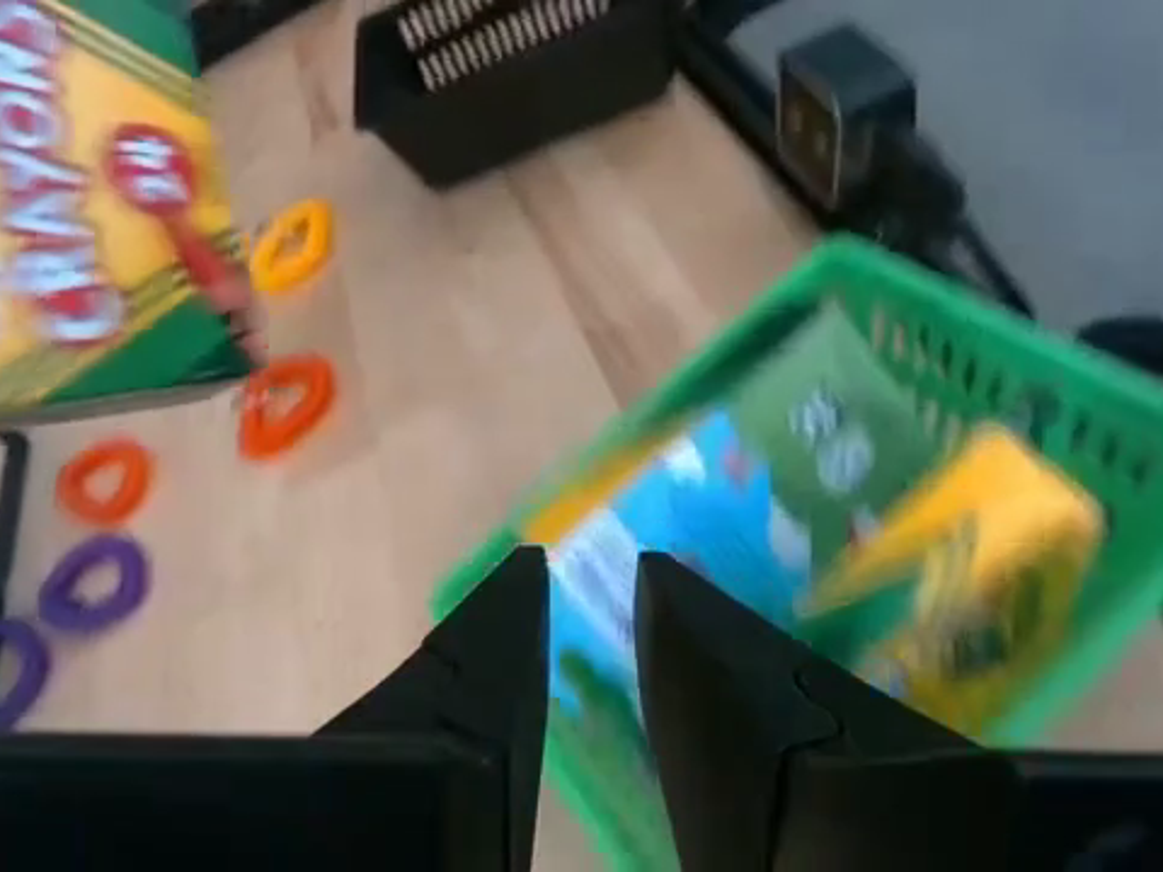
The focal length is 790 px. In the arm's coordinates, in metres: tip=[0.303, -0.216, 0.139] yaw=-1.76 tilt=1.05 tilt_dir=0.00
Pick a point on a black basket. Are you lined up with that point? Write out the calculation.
Black basket: pixel (456, 129)
Where the gripper would land if lowered straight down: (696, 806)
Gap right in the picture ≈ -0.063 m
Gap up in the picture ≈ 0.285 m
Picture right, in the arm's axes = (cos(yaw), sin(yaw)) = (cos(-1.76), sin(-1.76)) = (-0.188, -0.982)
Picture up, in the arm's axes = (-sin(yaw), cos(yaw)) = (0.982, -0.188)
Move = gap right × picture right + gap up × picture up = -0.063 × (-0.188, -0.982) + 0.285 × (0.982, -0.188) = (0.292, 0.008) m
New position = tip + move = (0.303, -0.216) + (0.292, 0.008) = (0.595, -0.208) m
Distance to move = √(0.292² + 0.008²) = 0.292 m
Lined up (within 0.02 m)? 0.292 ≥ 0.02, so no
